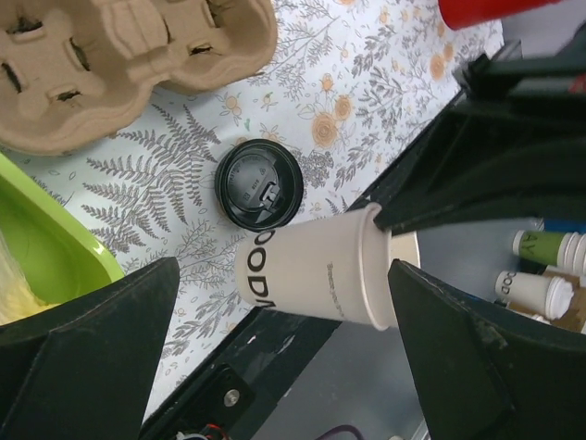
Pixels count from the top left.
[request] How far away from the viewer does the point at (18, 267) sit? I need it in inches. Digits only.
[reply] 8.8
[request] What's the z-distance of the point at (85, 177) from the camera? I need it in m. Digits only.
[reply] 0.287
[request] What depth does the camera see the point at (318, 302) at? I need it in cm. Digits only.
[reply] 24.6
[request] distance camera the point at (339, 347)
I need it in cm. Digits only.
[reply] 51.9
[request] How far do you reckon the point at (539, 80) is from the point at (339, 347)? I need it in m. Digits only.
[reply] 0.438
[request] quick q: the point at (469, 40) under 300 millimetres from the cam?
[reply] No
